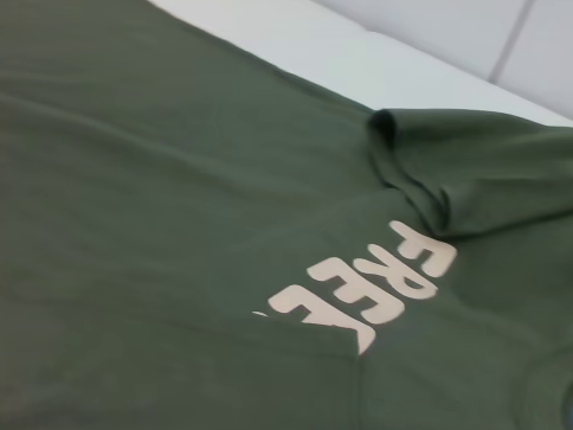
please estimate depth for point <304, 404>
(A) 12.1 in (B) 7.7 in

A

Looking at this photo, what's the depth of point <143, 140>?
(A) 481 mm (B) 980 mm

A

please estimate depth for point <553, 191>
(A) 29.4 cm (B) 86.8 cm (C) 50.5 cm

C

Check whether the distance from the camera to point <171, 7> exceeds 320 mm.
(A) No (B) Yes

B

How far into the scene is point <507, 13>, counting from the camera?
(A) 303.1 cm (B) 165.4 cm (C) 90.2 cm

C

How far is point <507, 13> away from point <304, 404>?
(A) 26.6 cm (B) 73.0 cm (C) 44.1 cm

B

